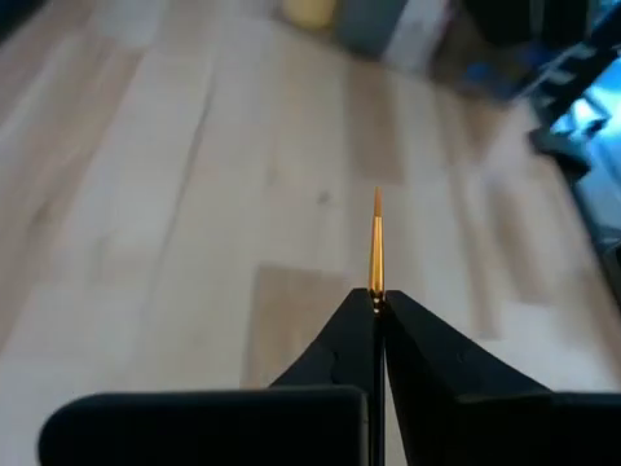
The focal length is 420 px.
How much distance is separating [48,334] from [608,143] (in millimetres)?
2650

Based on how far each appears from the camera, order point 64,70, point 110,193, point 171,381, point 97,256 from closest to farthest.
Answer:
1. point 171,381
2. point 97,256
3. point 110,193
4. point 64,70

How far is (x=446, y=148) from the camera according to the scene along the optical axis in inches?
12.03

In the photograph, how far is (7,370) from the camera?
0.522 ft

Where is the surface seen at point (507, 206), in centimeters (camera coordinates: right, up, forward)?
(14.0, 1.9, 28.6)

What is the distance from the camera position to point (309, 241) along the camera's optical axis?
0.740 ft

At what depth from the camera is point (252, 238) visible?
0.713 feet

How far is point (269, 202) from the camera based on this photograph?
0.766 ft

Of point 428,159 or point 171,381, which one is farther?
point 428,159

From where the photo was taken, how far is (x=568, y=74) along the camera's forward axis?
22.86 inches

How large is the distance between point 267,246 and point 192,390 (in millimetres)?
76

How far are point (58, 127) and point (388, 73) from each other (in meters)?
0.240

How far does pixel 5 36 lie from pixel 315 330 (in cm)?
24.5

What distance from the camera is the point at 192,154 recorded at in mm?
239

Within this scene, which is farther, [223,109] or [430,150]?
[430,150]

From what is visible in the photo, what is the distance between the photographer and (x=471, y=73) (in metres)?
0.346

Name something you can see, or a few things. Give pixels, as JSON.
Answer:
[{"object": "thin paintbrush", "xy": [374, 253]}]

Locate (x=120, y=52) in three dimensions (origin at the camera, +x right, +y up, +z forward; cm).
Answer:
(-11.8, 11.3, 27.3)
